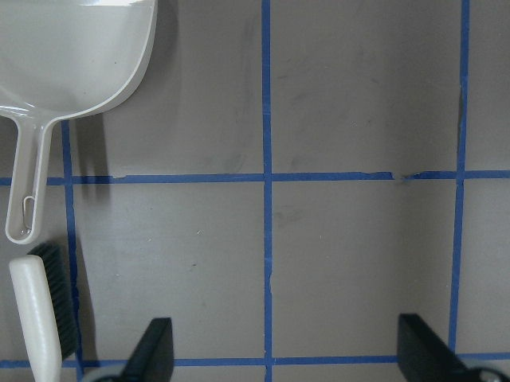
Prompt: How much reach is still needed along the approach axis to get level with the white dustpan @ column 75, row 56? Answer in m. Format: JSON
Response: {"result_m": 0.292}

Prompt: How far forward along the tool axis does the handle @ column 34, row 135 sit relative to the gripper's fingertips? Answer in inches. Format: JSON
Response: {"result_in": 8.9}

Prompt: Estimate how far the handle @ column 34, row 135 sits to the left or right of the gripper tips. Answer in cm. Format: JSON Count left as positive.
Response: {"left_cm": 24.2}

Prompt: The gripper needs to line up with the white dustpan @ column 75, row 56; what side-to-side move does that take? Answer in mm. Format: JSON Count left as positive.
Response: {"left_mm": 228}

